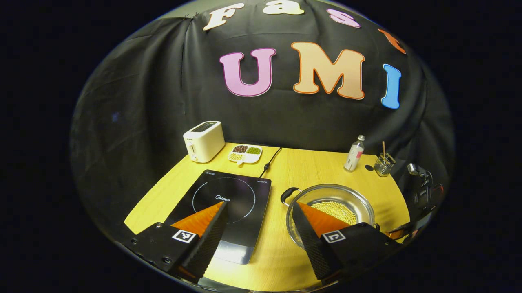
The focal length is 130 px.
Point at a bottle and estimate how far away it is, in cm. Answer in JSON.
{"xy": [357, 147], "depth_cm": 43.4}
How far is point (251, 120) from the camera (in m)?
0.685
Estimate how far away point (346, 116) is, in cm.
52.7
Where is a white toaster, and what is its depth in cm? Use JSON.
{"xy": [204, 137], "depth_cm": 53.9}
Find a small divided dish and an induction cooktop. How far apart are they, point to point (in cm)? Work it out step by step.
Small divided dish: pixel (245, 153), depth ≈ 65.4 cm
Induction cooktop: pixel (218, 186), depth ≈ 39.7 cm
Gap across the image ≈ 13.3 cm
Depth gap = 65.4 − 39.7 = 25.7 cm
Total distance = √(gap across the image² + depth gap²) = √(13.3² + 25.7²) = 28.9 cm
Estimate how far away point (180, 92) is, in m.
0.657
